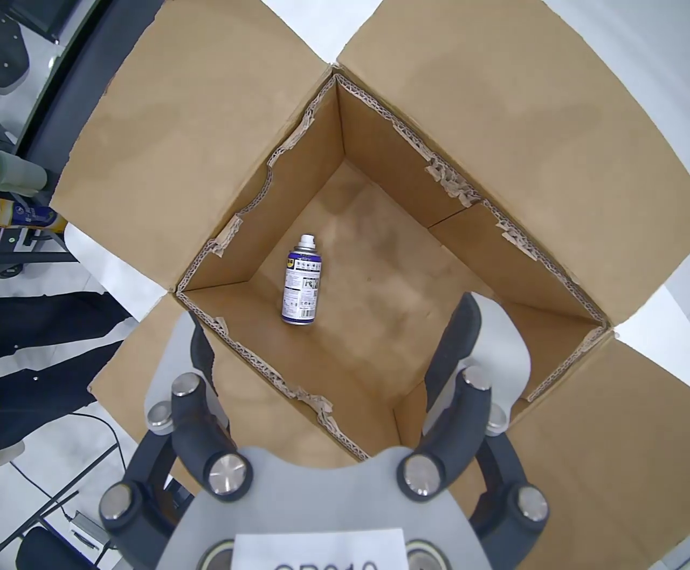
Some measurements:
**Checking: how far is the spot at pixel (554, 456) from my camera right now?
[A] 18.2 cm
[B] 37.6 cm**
A

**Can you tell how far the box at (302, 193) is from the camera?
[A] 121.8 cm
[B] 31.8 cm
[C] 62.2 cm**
B

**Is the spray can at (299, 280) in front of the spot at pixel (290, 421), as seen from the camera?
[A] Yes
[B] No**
B

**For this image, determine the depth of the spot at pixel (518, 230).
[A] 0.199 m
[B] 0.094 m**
A

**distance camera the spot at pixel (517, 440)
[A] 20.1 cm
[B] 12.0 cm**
A

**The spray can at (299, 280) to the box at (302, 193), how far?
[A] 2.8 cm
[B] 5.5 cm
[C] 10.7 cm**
C

